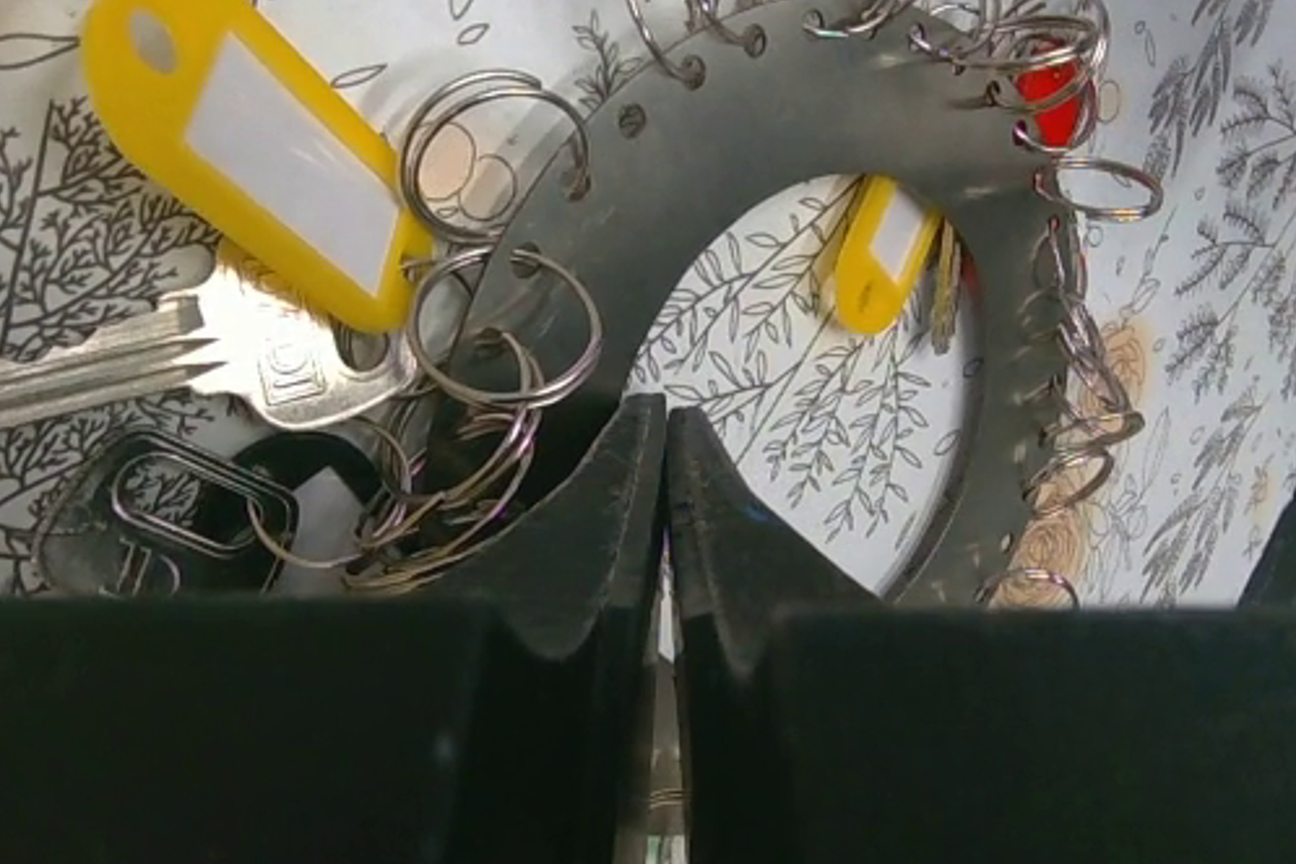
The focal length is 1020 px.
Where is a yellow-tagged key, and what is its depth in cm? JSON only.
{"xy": [209, 102], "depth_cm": 9.9}
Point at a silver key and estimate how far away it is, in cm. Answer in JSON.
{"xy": [227, 337], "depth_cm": 11.4}
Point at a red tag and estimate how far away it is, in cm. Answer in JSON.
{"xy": [1037, 84], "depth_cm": 18.3}
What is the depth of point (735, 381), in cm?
16.2
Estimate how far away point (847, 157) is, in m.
0.17
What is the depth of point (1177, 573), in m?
0.27
